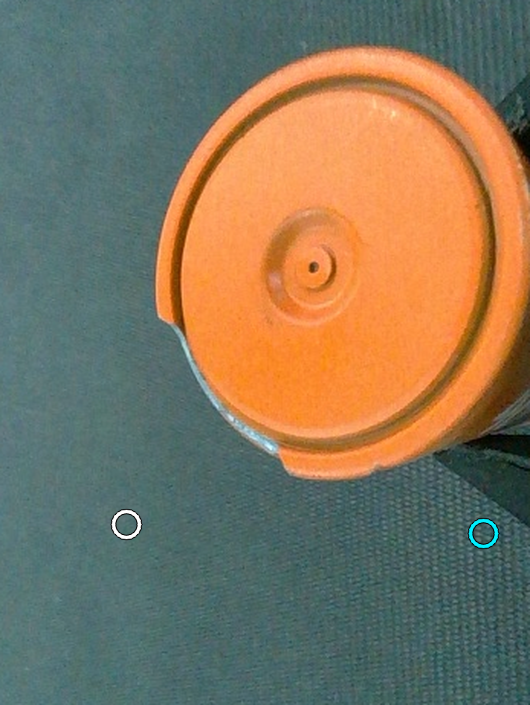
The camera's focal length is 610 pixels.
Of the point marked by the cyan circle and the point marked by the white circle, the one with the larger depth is the point marked by the white circle.
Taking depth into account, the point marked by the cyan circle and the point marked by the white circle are 0.152 m apart.
